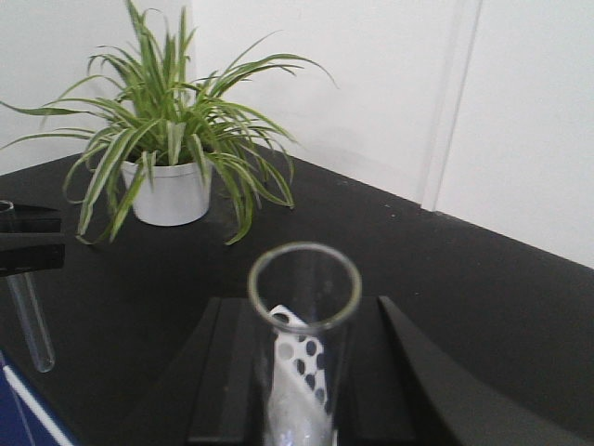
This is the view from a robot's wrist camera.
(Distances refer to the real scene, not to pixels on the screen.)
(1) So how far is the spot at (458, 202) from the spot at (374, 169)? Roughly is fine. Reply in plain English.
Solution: Best guess: 194 mm.
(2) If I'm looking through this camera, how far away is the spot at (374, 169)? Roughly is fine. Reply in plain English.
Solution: The camera is 1020 mm from the spot at (374, 169).
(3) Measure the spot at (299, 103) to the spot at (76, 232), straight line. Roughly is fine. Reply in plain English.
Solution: roughly 564 mm
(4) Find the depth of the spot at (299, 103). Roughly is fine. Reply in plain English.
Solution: The camera is 1088 mm from the spot at (299, 103).
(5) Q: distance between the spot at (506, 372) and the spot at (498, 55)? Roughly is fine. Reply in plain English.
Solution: Around 509 mm, point to point.
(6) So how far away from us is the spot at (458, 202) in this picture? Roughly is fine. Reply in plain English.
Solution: About 921 mm.
